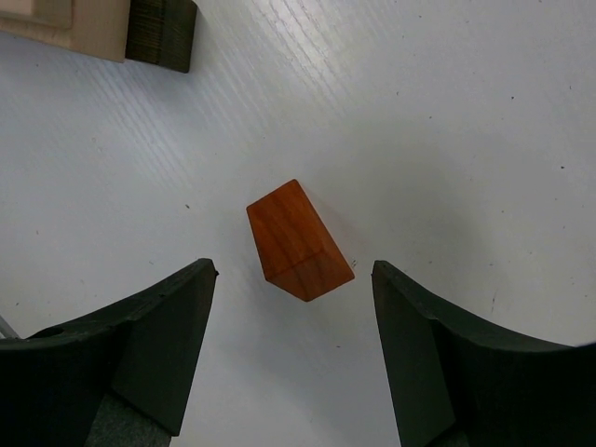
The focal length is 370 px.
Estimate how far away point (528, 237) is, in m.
0.17
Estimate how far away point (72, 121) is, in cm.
17.7
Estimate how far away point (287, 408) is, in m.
0.21
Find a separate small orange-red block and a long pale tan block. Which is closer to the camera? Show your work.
Separate small orange-red block: pixel (303, 261), depth ≈ 15.5 cm
Long pale tan block: pixel (98, 32), depth ≈ 12.0 cm
Compare the depths: 12.0 < 15.5
Answer: long pale tan block
